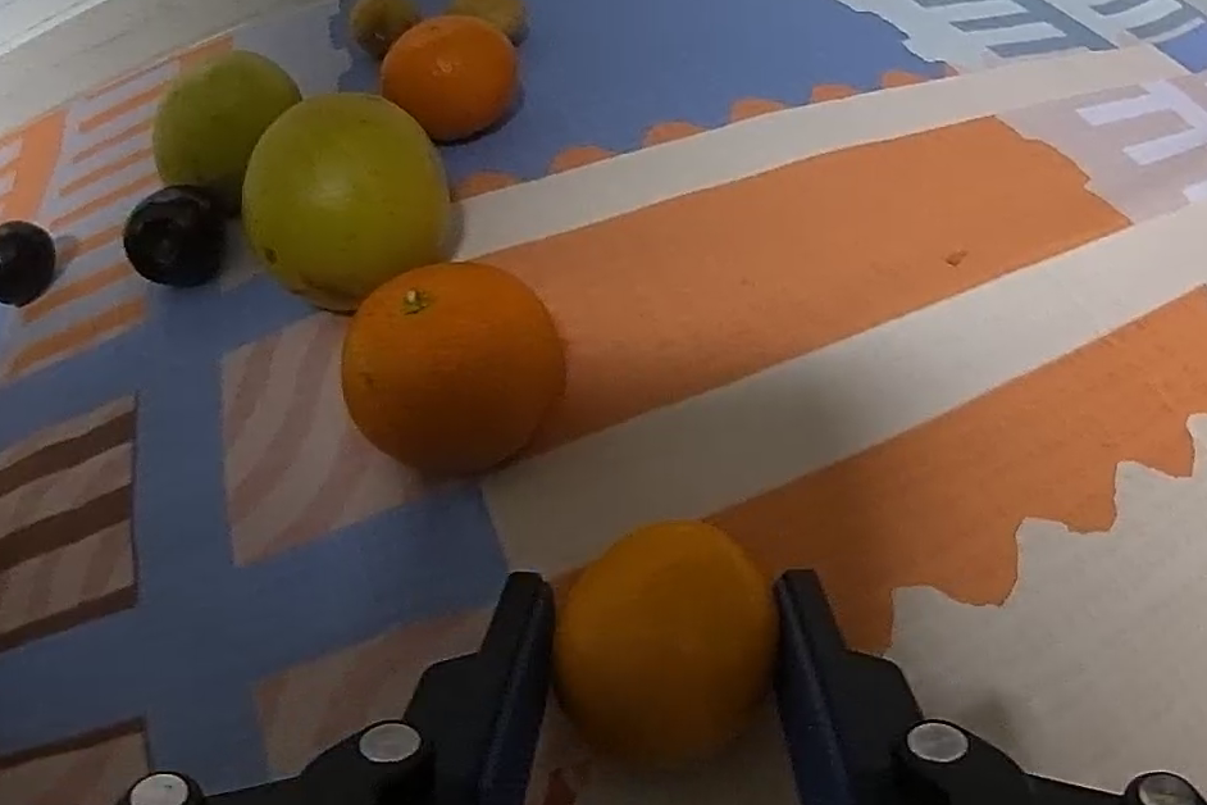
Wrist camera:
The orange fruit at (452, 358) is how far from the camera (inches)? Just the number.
5.1
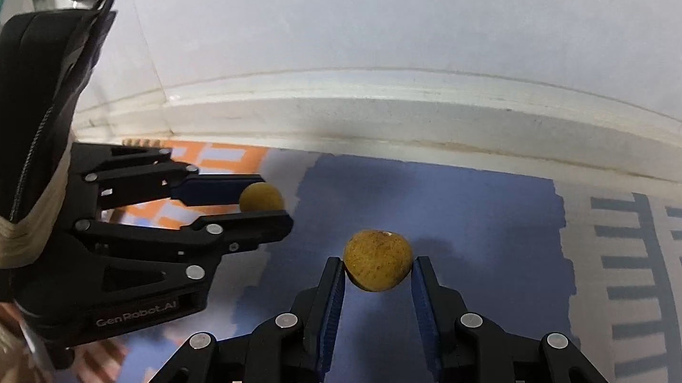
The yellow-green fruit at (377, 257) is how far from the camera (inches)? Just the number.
4.1
